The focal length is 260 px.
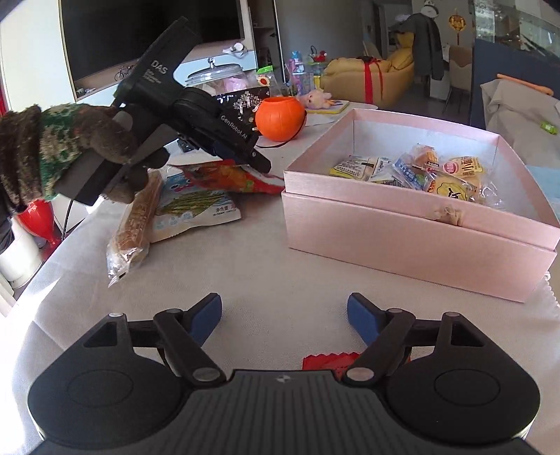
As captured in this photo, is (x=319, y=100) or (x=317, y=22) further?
(x=317, y=22)

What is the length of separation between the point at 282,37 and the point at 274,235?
3275mm

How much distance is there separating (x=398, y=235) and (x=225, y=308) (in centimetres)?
12.3

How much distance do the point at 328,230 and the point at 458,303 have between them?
106 millimetres

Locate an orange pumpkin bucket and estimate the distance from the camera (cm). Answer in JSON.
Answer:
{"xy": [280, 117], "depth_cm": 67.7}

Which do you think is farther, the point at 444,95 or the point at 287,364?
the point at 444,95

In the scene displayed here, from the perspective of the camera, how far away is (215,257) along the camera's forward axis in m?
0.21

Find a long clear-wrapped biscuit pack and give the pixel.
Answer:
(134, 224)

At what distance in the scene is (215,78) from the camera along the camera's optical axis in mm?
775

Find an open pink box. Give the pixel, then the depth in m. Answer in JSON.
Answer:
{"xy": [420, 224], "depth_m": 0.140}

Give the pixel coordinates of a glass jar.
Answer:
[220, 79]

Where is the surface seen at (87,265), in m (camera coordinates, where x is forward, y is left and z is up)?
(0.223, 0.212, -0.032)

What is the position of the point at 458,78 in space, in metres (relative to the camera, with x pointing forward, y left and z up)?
(1.996, -1.925, 1.738)

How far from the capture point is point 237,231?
0.23 metres

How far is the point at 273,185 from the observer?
0.27 metres

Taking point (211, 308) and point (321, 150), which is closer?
point (211, 308)

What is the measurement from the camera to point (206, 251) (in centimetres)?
21.9

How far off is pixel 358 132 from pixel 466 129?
0.464ft

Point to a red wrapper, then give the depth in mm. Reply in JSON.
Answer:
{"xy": [329, 360], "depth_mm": 128}

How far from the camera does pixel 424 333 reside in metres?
0.08

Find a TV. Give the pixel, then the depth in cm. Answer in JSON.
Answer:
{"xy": [151, 31], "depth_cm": 132.8}

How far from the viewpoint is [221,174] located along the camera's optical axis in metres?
0.26

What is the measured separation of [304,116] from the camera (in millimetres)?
710
